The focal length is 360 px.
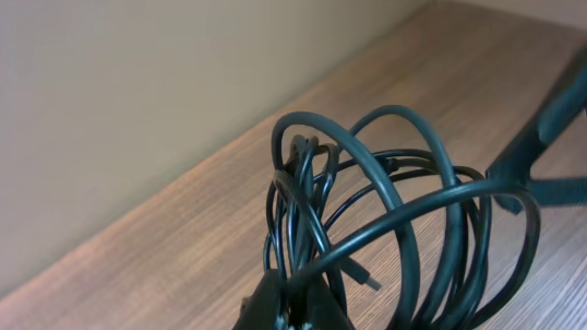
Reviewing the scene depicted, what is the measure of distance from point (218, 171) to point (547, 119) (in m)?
0.520

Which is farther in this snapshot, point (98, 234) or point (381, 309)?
point (98, 234)

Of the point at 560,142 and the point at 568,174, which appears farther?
the point at 560,142

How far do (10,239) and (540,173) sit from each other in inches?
28.96

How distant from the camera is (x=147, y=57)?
0.491m

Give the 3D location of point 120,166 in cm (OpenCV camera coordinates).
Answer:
(-26.6, 0.3, 54.3)

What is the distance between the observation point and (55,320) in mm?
469

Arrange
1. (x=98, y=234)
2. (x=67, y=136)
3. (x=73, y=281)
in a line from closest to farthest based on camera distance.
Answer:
1. (x=67, y=136)
2. (x=73, y=281)
3. (x=98, y=234)

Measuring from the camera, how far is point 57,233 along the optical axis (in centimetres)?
52.5

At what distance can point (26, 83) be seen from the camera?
1.353 ft

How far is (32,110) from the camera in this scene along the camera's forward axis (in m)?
0.430

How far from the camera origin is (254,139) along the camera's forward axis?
633 mm

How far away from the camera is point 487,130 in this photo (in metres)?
0.549

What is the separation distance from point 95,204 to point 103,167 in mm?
64

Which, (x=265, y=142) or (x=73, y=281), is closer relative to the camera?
(x=73, y=281)

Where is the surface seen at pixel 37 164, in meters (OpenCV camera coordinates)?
(-0.336, -0.001, 0.462)

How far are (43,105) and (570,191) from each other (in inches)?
20.48

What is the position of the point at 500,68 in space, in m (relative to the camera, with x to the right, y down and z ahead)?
(0.380, -0.177, 0.641)

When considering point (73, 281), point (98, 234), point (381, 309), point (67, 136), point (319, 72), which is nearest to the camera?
point (381, 309)

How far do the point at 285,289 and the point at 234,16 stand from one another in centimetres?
53.6

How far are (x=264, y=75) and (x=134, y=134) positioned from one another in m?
0.243

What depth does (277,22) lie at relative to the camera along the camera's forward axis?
600 mm

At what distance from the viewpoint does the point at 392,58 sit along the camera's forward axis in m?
0.719
